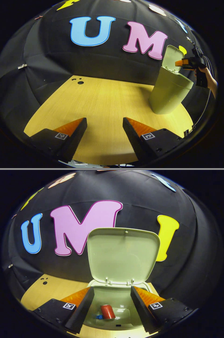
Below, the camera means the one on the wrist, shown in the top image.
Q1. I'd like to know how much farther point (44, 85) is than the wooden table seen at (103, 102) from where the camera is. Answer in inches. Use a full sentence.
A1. Subtracting the depth of the wooden table seen at (103, 102) from that of point (44, 85) gives 3.3 in.

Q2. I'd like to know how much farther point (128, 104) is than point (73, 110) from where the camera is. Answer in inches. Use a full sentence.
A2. Subtracting the depth of point (73, 110) from that of point (128, 104) gives 4.6 in.

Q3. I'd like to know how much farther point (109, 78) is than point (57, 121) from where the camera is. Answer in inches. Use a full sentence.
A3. Subtracting the depth of point (57, 121) from that of point (109, 78) gives 17.0 in.

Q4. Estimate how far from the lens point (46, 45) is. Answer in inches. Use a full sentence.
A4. The estimated depth of point (46, 45) from the camera is 14.6 in.

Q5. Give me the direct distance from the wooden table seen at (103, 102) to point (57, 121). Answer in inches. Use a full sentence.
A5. Taking depth into account, the wooden table seen at (103, 102) and point (57, 121) are 11.2 in apart.

